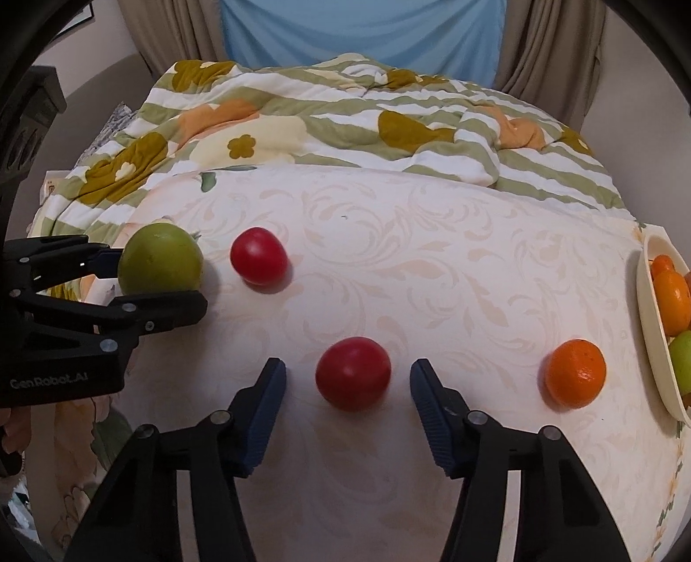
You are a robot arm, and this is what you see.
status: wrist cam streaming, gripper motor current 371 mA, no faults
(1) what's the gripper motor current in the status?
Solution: 371 mA
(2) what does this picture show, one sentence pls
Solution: Two black grippers work over a patterned tabletop, one holding a green fruit and the other open around a round red item, with an orange fruit off to the right.
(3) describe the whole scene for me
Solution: A table with a pale floral-patterned cover holds two red tomato-like items and an orange citrus fruit, with a light-coloured container of fruit at the right edge. Black gripper jaws sit on either side of the nearer red item, and another black gripper on the left holds a round green fruit. Behind the table are a striped, flowered quilt and a blue curtain between brownish drapes.
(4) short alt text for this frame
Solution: Two grippers handling fruit on a patterned table
(5) If I'm looking through this camera, how far away is the striped flowered quilt at (346, 111)?
Solution: About 0.553 meters.
